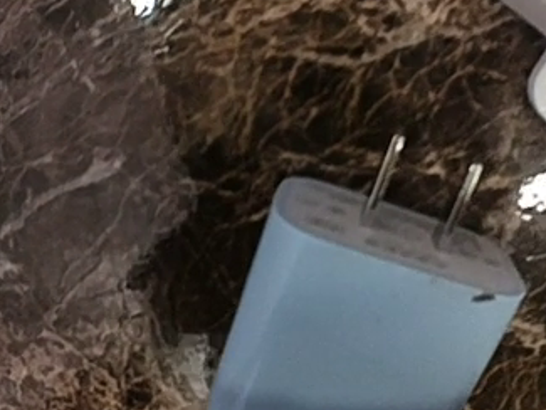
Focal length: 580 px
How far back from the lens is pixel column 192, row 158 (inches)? 4.2 in
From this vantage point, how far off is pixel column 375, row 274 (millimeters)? 80 mm
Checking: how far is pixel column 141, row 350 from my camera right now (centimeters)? 12.3 cm
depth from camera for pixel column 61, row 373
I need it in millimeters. 129 mm
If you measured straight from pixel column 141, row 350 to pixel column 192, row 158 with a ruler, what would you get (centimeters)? 4.6 cm
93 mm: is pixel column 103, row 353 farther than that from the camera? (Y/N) Y
